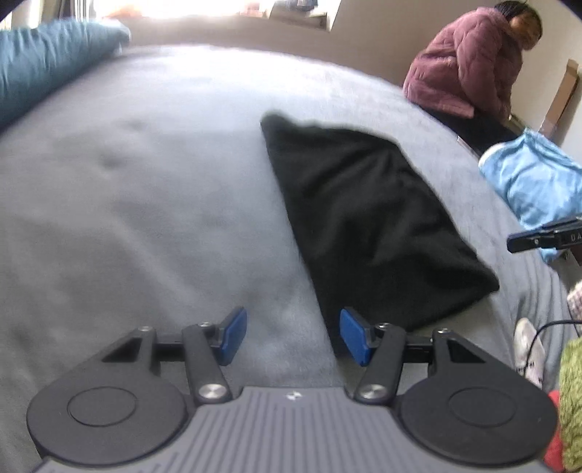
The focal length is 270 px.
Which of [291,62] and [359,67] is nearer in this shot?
[291,62]

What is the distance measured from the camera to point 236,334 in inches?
4.56

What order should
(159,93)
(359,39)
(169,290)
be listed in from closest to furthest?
(169,290), (159,93), (359,39)

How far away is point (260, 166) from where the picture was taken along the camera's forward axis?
288mm

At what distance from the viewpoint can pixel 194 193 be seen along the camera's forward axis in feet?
0.787

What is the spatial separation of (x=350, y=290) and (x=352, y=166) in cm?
17.6

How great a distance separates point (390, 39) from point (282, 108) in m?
1.571

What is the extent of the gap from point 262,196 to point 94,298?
17.7 cm

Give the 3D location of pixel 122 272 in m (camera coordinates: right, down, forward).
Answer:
(-0.131, 0.015, 0.173)

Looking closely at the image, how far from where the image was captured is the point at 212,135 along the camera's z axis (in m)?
0.308

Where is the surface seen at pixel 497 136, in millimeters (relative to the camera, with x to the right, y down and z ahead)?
(649, -375, 634)

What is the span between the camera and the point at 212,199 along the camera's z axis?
24.0 cm

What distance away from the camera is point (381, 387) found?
0.064 metres

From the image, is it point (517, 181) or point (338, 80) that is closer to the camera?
point (517, 181)

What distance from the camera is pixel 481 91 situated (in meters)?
0.629

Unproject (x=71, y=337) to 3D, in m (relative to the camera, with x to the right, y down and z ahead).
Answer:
(-0.155, 0.059, 0.132)

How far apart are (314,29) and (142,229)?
1660 millimetres

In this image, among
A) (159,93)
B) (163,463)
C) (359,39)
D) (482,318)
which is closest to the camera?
(163,463)

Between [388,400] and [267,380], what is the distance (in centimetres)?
11.6

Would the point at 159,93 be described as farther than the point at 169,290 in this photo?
Yes

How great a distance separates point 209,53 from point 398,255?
0.822m

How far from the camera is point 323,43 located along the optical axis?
1.268 m

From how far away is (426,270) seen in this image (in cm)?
24.3
